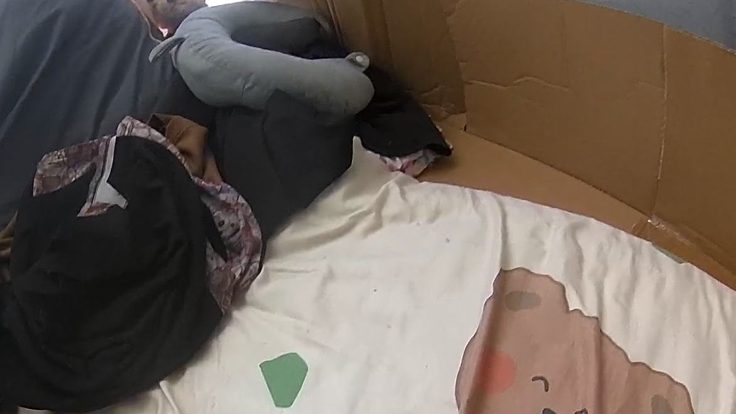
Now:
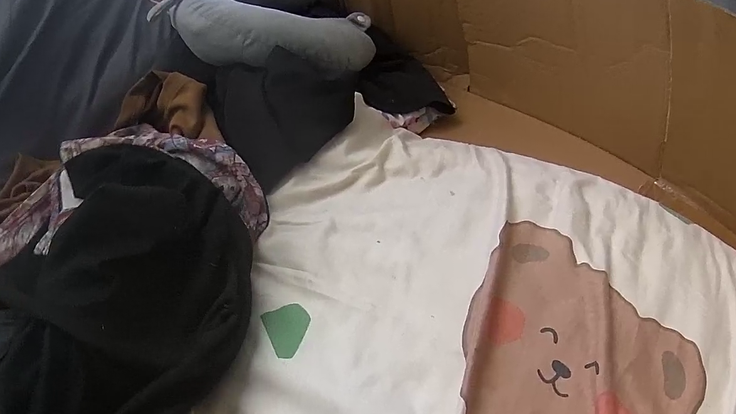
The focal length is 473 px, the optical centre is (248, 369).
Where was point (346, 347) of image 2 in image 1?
[342, 397]
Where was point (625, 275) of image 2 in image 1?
[616, 319]
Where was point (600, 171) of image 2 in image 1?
[594, 212]
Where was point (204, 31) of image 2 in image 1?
[205, 74]
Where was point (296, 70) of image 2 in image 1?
[295, 115]
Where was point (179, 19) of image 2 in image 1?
[180, 61]
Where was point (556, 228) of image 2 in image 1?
[549, 273]
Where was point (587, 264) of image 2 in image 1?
[579, 310]
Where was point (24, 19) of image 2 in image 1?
[28, 57]
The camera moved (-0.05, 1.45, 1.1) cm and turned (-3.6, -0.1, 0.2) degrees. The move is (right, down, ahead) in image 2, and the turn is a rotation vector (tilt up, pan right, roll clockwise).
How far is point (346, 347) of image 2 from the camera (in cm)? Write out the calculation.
Match in image 1: (342, 397)
Lens distortion: small
Corrected for the turn = (342, 397) rotated by (3.6, 0.1, -0.2) degrees = (343, 367)
Disparity in y = 367 − 347 = 20 px
Pixels from centre = 367 − 369 = -2 px
Depth = (focal length × move down − pixels from centre × move ahead) / disparity = (473 × 1.45 − (-2) × 1.1) / 20 = (685.85 − (-2.2)) / 20 = 688.05 / 20 = 34.4 cm
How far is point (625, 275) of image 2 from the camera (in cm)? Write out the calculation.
Match in image 1: (616, 319)
Lens distortion: too large to triangulate
Depth ≈ 28.1 cm
